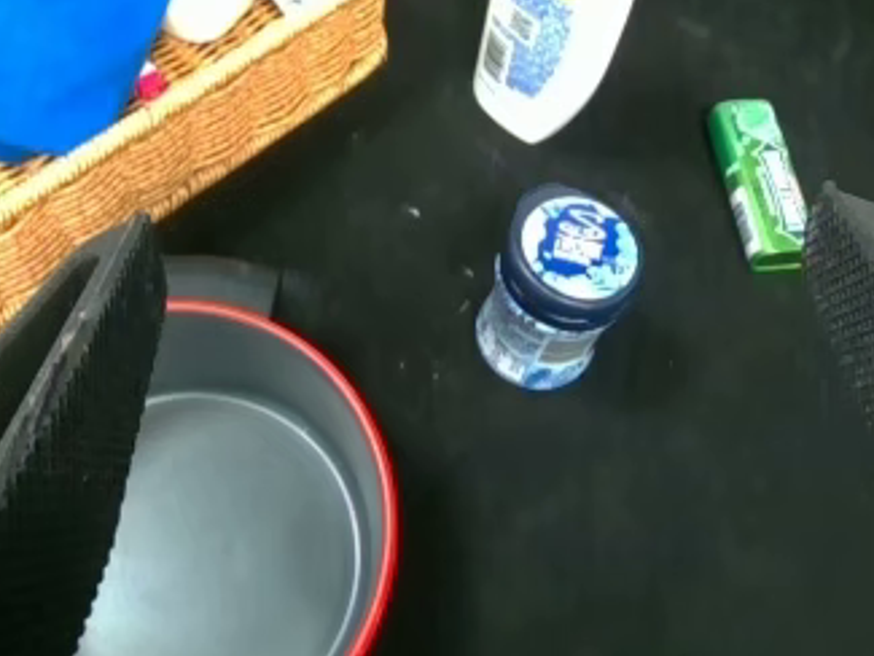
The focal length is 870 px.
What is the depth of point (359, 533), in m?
0.319
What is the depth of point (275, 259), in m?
0.370
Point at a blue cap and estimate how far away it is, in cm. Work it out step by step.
Location: (571, 259)
Edge pixels: (509, 239), (636, 282)
Apparent size = sqrt((636 - 509)**2 + (282 - 239)**2) = 134 px
Real size ~ 4.5 cm
Depth = focal length * real size / apparent size = 870 * 4.5 / 134 = 29.2 cm
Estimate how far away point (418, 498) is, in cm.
32.8
